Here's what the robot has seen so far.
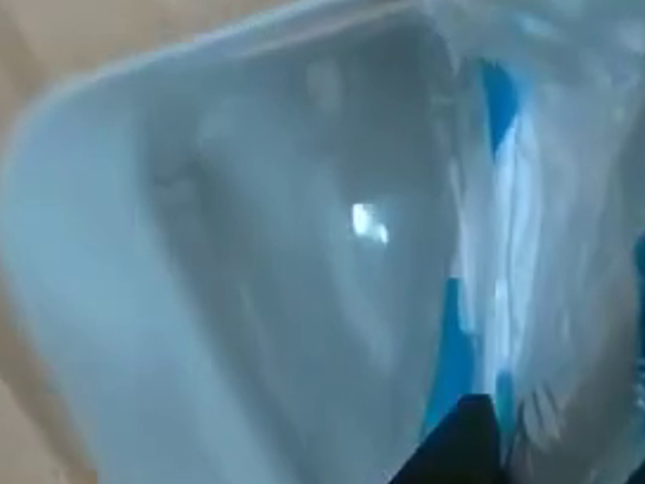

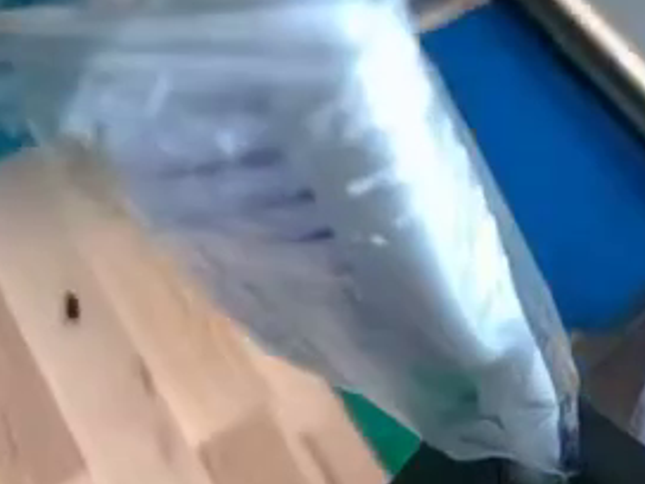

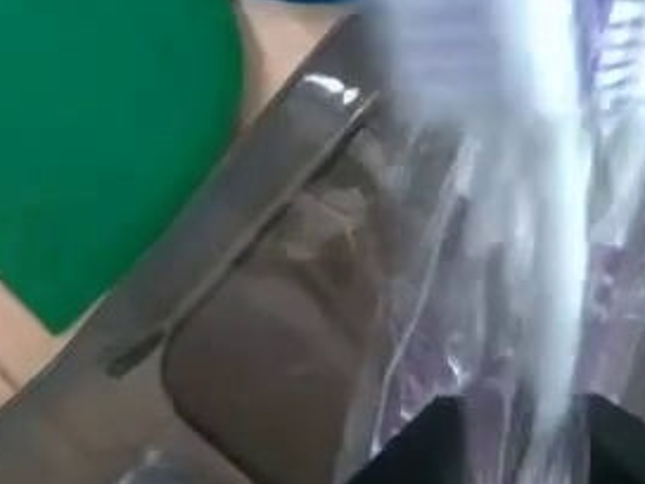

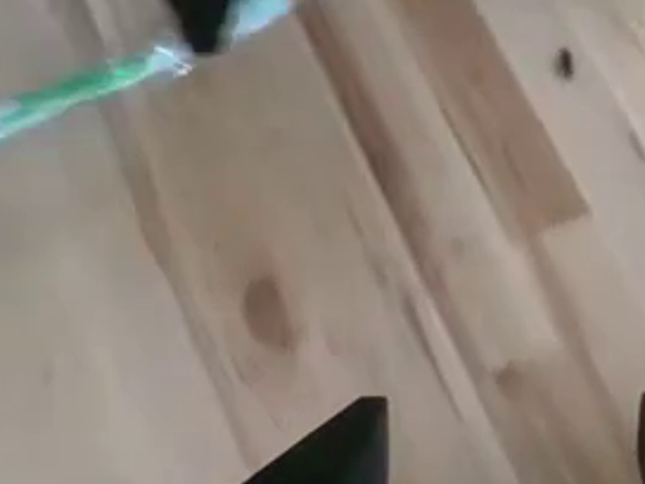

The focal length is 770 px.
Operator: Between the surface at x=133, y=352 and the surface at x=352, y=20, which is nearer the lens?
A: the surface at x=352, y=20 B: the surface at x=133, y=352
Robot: B
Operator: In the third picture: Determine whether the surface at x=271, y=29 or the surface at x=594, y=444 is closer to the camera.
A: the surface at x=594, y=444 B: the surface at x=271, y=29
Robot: A
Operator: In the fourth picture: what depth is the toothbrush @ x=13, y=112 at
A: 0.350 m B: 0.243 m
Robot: A
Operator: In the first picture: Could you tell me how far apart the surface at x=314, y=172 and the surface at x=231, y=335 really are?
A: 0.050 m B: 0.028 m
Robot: A
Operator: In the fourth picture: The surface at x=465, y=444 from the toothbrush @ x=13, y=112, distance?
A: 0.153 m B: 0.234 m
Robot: B
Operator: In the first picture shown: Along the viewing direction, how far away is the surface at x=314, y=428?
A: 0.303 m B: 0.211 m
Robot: B
